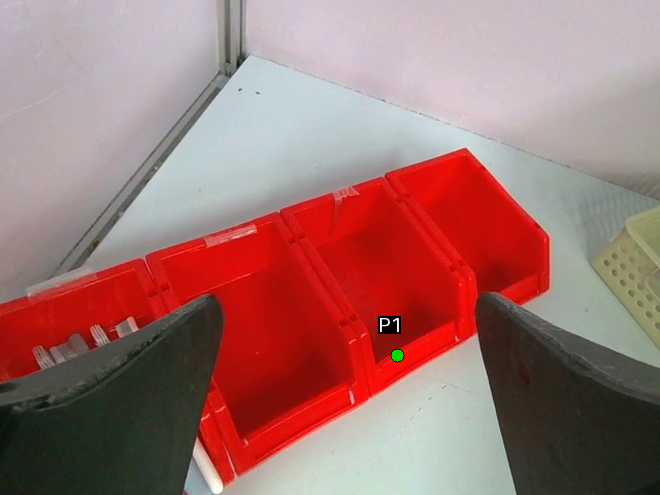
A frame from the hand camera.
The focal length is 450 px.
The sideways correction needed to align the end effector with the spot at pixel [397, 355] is 0.042 m to the right.
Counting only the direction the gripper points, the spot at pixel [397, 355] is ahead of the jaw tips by 0.096 m.
